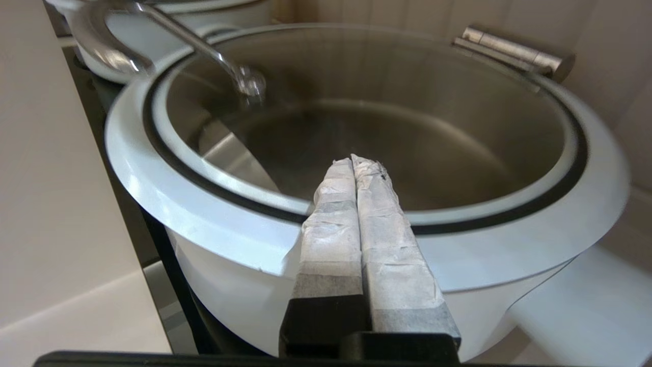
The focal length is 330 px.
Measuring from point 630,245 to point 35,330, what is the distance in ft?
1.526

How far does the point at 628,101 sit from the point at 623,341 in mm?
259

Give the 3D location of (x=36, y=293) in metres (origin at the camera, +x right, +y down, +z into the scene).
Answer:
(-0.209, 0.079, 0.230)

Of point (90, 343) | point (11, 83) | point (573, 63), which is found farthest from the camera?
point (11, 83)

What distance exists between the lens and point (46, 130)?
40.2cm

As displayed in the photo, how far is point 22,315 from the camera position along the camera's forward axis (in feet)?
0.716

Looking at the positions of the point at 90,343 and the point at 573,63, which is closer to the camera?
the point at 90,343

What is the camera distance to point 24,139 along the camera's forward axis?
38.5 cm

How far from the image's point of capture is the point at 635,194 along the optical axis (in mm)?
315

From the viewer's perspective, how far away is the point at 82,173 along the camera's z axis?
338 millimetres

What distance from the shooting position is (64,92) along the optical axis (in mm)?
486

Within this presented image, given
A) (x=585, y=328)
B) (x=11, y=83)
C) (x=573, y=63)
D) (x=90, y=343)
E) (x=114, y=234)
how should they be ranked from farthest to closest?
(x=11, y=83) > (x=573, y=63) > (x=114, y=234) > (x=90, y=343) > (x=585, y=328)

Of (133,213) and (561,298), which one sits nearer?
(561,298)

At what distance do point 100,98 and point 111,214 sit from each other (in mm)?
262

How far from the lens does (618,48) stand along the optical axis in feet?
0.958

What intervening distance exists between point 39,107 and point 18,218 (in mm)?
244

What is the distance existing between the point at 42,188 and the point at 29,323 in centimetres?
15.9

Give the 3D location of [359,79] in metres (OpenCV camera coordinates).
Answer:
(0.037, -0.120, 0.371)

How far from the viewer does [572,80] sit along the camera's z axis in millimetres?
332

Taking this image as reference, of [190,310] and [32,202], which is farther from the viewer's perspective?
[32,202]

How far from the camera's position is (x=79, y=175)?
0.335m

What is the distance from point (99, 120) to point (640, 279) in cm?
53.8

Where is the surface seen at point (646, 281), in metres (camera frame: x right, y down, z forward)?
(0.167, 0.051, 0.168)
